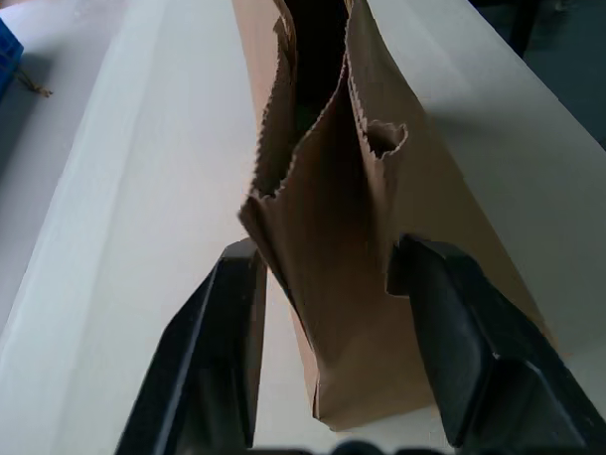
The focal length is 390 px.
nearest pick (the point at (x=17, y=336), the point at (x=288, y=175)) = the point at (x=288, y=175)
the point at (x=18, y=442) to the point at (x=80, y=136) straight line = 23 centimeters
nearest pick (the point at (x=18, y=442), the point at (x=4, y=282)) = the point at (x=18, y=442)
farthest of the point at (x=92, y=289) and the point at (x=165, y=113) = the point at (x=165, y=113)
measured depth of the point at (x=80, y=136) = 32 centimeters
estimated 3D distance, the point at (x=4, y=282) to the point at (x=288, y=175) = 26 centimeters
